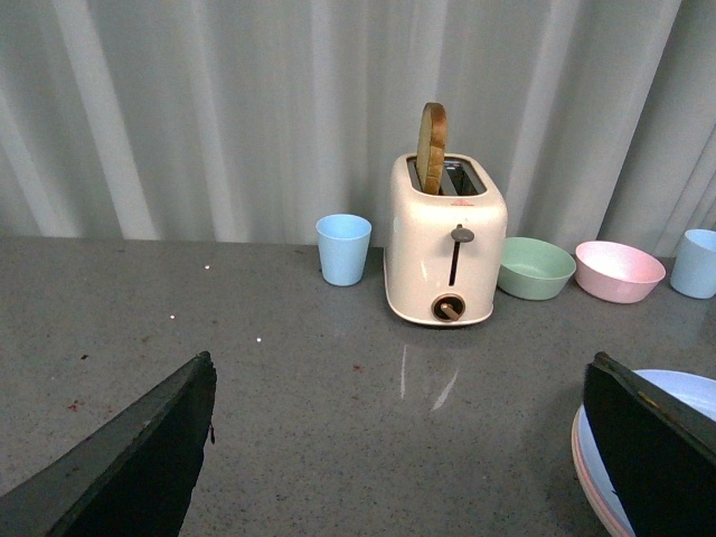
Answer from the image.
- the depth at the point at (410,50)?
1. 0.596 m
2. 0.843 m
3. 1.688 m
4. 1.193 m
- 1
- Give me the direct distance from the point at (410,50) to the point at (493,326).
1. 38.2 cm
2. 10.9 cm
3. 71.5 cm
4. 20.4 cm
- 1
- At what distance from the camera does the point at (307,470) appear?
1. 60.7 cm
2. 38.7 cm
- 2
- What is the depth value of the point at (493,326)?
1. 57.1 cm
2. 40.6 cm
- 1
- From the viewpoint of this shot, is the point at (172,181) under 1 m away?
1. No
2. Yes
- 2
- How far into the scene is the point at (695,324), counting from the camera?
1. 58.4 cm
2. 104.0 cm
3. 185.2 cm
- 1
